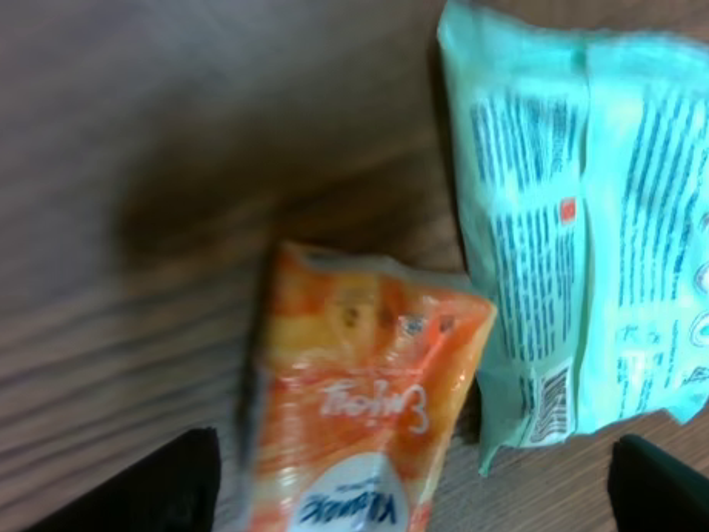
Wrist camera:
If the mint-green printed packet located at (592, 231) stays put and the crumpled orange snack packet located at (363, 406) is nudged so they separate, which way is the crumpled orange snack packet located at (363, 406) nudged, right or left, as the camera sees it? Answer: Left.
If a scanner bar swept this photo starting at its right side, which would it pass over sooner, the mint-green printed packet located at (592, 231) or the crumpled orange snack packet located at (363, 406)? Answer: The mint-green printed packet.
